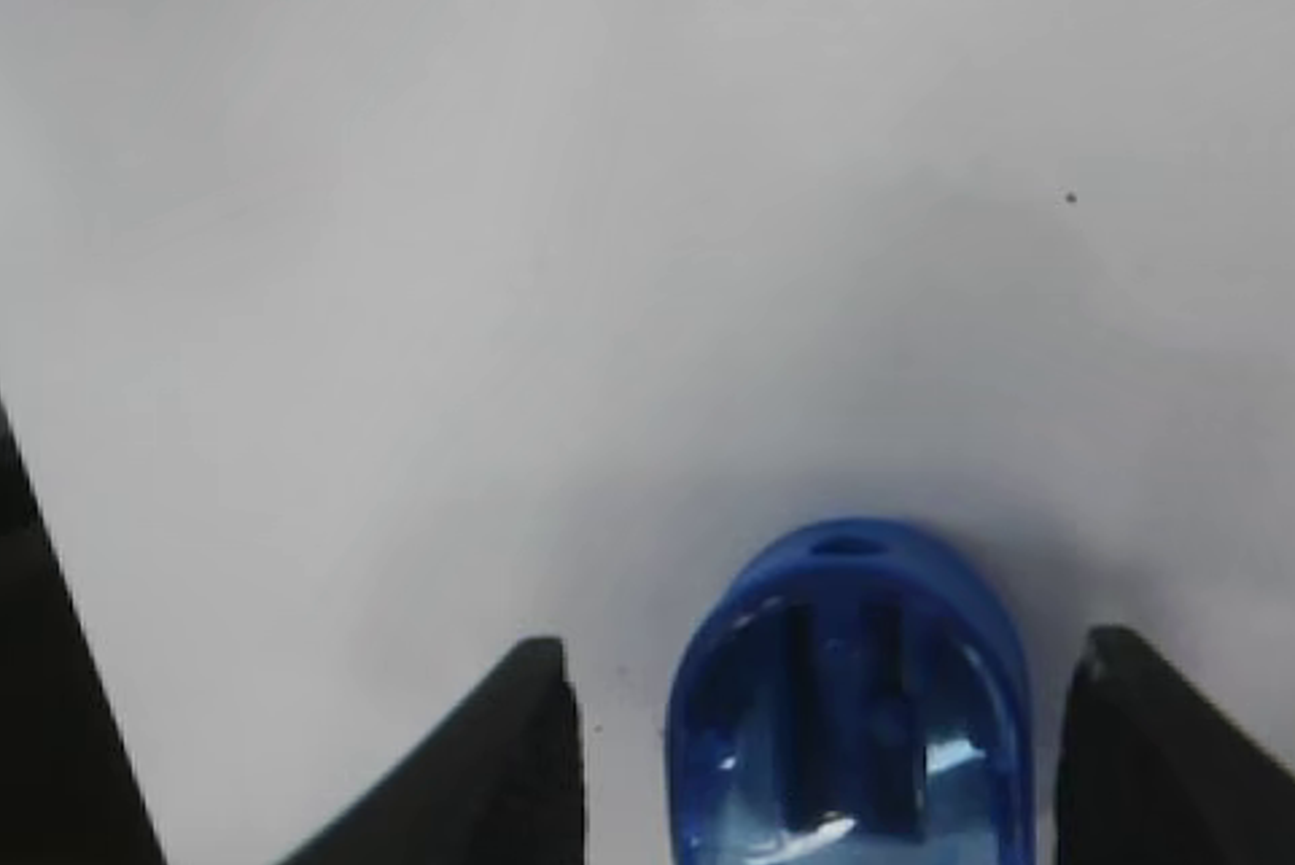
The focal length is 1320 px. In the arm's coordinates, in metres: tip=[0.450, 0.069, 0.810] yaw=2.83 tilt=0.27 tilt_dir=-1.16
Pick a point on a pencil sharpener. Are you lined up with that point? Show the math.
Pencil sharpener: at (852, 731)
Spot straight below the gripper: (824, 636)
Gap right in the picture ≈ 0.003 m
Gap up in the picture ≈ -0.010 m
Picture right, in the arm's axes = (cos(yaw), sin(yaw)) = (cos(2.83), sin(2.83)) = (-0.952, 0.307)
Picture up, in the arm's axes = (-sin(yaw), cos(yaw)) = (-0.307, -0.952)
Move = gap right · picture right + gap up · picture up = 0.003 · (-0.952, 0.307) + (-0.010) · (-0.307, -0.952) = (0.000, 0.010) m
Target = tip + move = (0.450, 0.069) + (0.000, 0.010) = (0.450, 0.079) m
Length of the move = √(0.000² + 0.010²) = 0.010 m
Lined up (within 0.02 m)? 0.010 < 0.02, so yes
